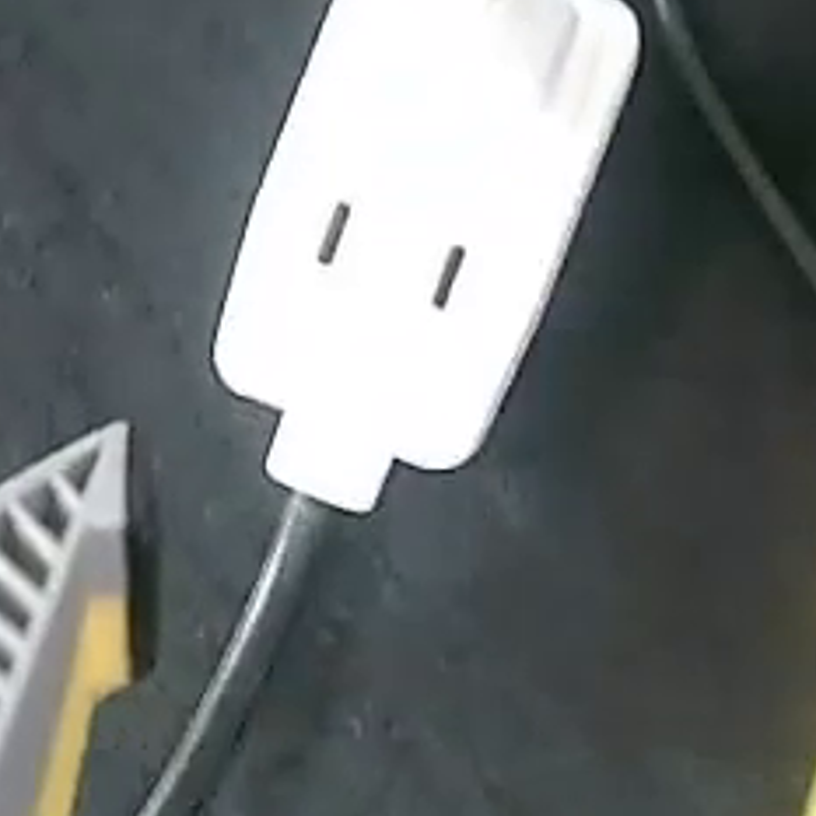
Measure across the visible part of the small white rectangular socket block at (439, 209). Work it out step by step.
Physical size ~ 2.9 cm
Edge pixels: (278, 148), (563, 257)
Size in the image = sqrt((563 - 278)**2 + (257 - 148)**2) = 305 px
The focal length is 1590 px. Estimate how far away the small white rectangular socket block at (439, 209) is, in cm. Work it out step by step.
Distance from the camera = focal length * physical size / size in the image = 1590 * 2.9 / 305 = 15.1 cm
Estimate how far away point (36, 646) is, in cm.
10.2
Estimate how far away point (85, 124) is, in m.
0.18
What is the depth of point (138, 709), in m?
0.18
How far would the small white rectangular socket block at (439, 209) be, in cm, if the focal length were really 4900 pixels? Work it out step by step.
Distance from the camera = focal length * physical size / size in the image = 4900 * 2.9 / 305 = 46.6 cm
